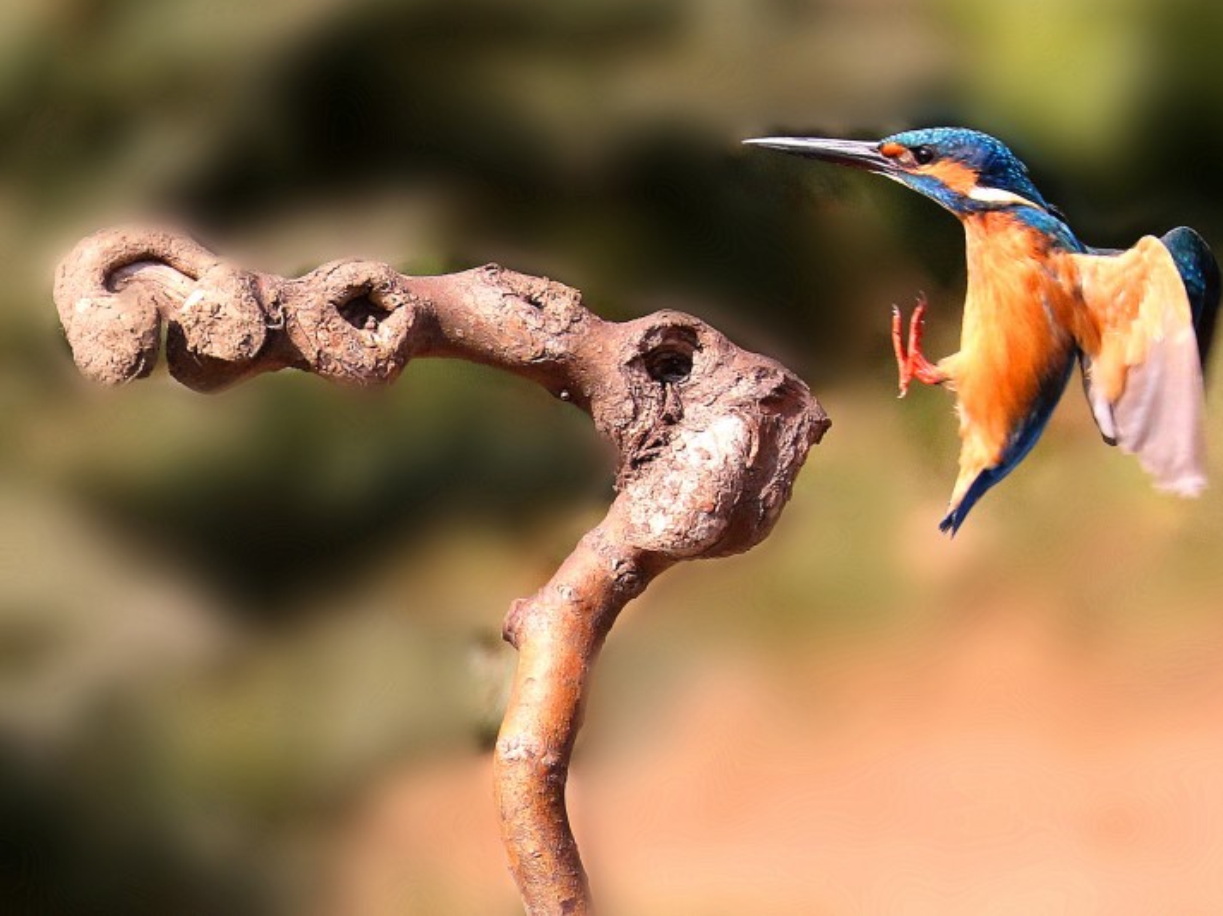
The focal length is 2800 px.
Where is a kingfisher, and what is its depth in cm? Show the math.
Location: (1048, 316)
Edges: (757, 138), (1203, 464)
Span in the image = √((1203 - 757)² + (464 - 138)²) = 552 px
True span ≈ 13.8 cm
Depth = focal length × true span / span in the image = 2800 × 13.8 / 552 = 70.0 cm
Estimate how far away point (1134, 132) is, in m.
0.894
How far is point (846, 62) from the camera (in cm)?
94.1
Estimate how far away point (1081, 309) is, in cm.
69.7
